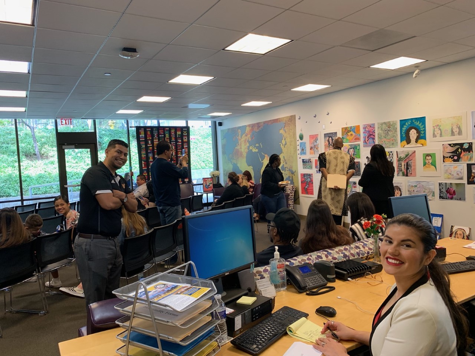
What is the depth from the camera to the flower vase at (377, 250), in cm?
255.7
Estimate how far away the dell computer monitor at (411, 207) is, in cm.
283.8
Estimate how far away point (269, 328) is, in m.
1.535
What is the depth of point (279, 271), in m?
2.033
